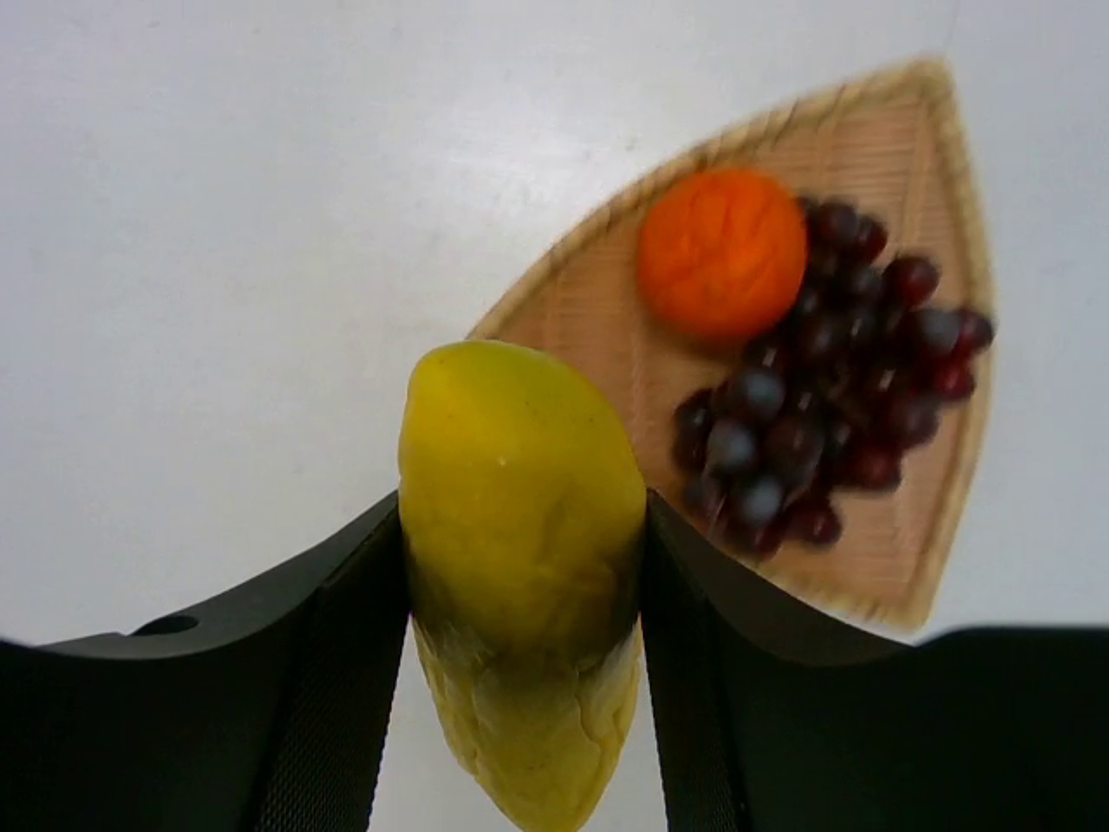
Operator: The orange at pixel <721, 252> width?
Robot: about 61 mm
Operator: Depth of the orange at pixel <721, 252> from the viewer?
Robot: about 239 mm
Operator: What distance is the shallow tan woven wicker basket at pixel <875, 139> from the camera at?
Robot: about 271 mm
